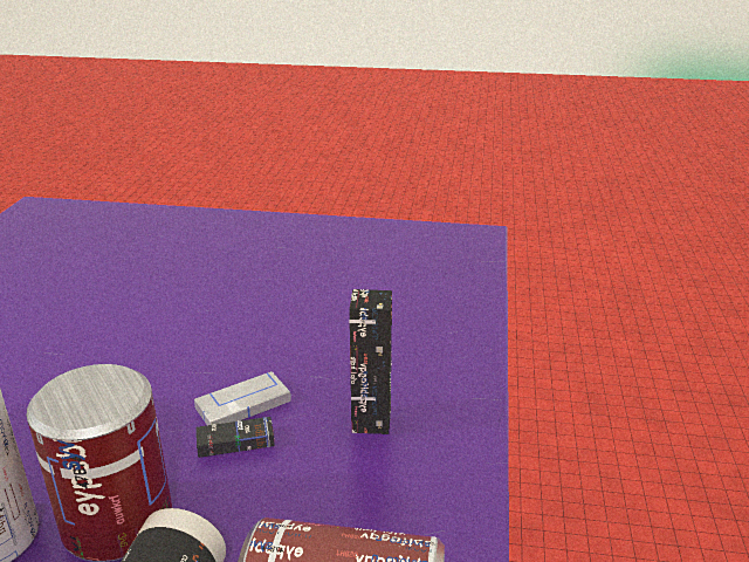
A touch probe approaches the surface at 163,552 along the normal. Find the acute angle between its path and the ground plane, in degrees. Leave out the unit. 81
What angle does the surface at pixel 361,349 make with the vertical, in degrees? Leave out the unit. 0
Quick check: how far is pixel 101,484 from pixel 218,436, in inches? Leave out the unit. 5.2
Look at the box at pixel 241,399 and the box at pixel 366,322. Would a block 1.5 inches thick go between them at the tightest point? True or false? true
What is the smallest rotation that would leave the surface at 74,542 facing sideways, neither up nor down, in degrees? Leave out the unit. 0
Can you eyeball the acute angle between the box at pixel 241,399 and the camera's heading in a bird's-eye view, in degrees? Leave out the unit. 57
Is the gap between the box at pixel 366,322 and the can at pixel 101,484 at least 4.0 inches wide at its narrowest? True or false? true
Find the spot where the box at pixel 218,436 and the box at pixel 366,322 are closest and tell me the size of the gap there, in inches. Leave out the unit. 2.4
